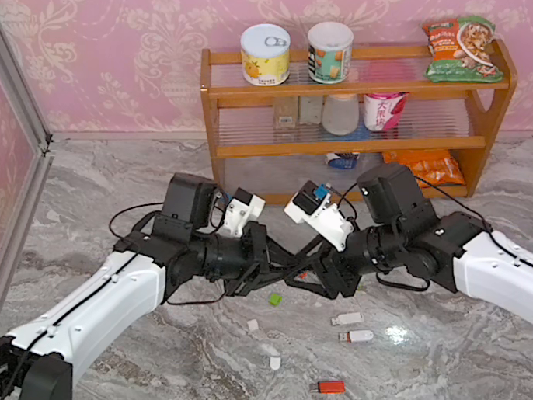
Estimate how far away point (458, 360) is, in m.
0.92
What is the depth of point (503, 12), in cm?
103.3
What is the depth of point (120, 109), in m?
1.22
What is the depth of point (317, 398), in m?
0.88
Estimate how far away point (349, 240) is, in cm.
74.6
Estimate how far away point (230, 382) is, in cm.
89.9
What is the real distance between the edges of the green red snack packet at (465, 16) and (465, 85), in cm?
12.4
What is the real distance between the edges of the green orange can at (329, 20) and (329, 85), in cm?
9.8
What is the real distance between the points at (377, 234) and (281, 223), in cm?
12.5
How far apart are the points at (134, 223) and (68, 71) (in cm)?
57.4
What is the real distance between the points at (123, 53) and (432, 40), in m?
0.57
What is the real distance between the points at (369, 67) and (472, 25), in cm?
17.3
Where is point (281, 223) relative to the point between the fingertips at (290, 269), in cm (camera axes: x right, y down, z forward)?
-1.3, -6.9, -6.4
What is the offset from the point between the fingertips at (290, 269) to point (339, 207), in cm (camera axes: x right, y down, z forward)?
6.1, -8.9, -7.8
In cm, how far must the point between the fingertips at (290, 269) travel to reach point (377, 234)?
15.4
